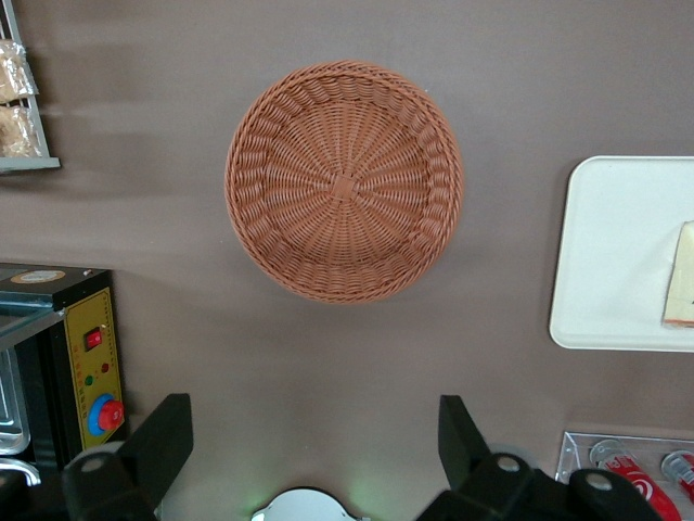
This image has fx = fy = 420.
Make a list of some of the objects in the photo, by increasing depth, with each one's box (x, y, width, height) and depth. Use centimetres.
round wicker basket: [224, 61, 239, 242]; 55.1 cm
white rectangular tray: [550, 156, 144, 196]; 55.2 cm
red soda can: [590, 440, 92, 81]; 62.9 cm

